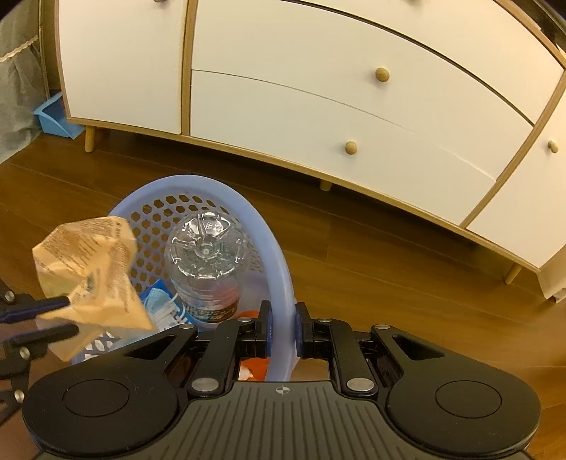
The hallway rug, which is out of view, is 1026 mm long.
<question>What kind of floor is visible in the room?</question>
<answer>A brown wood-look floor</answer>
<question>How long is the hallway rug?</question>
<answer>1026 mm</answer>
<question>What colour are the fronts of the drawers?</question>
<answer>The drawer fronts are white.</answer>
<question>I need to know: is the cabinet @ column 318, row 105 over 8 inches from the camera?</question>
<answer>Yes</answer>
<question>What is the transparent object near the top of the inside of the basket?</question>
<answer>A clear plastic bottle</answer>
